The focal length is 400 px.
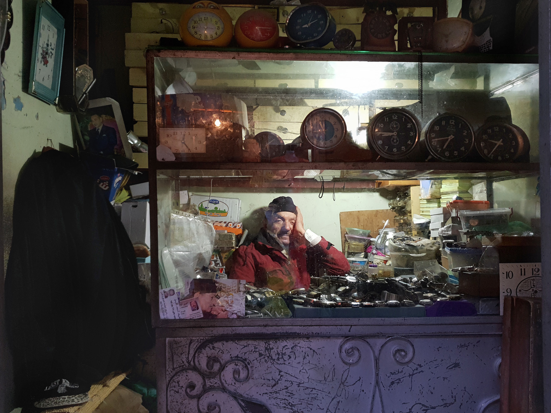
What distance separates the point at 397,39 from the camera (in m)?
2.79

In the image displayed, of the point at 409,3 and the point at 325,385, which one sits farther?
the point at 409,3

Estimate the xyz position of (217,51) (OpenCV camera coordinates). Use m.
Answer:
(-0.31, -0.82, 2.07)

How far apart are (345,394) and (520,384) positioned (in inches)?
33.4

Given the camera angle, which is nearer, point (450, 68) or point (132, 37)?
point (450, 68)

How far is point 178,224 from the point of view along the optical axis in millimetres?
2289

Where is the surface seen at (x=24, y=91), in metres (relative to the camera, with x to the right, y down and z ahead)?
(-1.63, -0.75, 2.50)

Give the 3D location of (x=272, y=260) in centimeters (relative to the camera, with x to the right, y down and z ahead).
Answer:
(-2, 31, 232)

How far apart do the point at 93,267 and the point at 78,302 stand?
0.80ft

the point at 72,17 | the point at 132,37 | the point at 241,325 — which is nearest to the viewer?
the point at 241,325

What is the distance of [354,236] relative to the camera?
236 centimetres

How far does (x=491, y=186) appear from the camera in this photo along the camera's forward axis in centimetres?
239

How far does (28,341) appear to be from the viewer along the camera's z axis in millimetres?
2286

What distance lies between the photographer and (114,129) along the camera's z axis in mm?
3286

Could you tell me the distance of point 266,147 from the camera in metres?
2.19

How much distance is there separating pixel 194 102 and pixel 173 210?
62 centimetres

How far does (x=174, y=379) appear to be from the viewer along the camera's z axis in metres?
2.11

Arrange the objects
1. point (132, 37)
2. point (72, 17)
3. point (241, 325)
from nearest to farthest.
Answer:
1. point (241, 325)
2. point (72, 17)
3. point (132, 37)

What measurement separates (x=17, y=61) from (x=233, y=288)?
1947mm

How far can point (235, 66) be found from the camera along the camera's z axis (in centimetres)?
217

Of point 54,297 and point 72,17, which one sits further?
point 72,17

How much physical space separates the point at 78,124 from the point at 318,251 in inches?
93.2

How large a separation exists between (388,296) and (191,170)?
1280 mm
